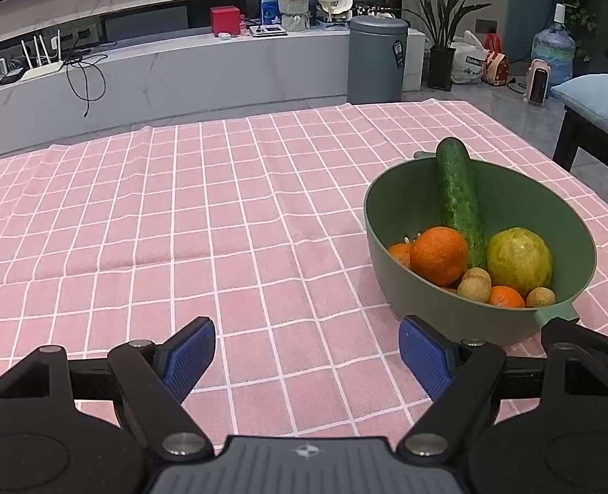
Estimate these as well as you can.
- Depth of the spot at pixel (508, 343) from the viewer, in centimeters?
- Approx. 25.7 cm.
- How much distance separates the camera from the spot at pixel (157, 389), in centimeters?
- Approx. 7.7 cm.
- Give me the direct distance from the spot at pixel (157, 389) to the spot at pixel (554, 16). In centimeters, please.
- Approx. 302.7 cm.
- What's the range from the camera to the spot at pixel (419, 300), in centimeters?
- Approx. 27.0 cm.
- Judge whether the spot at pixel (79, 130) lies more than 100 cm away from the camera. Reply YES or NO.
- YES.
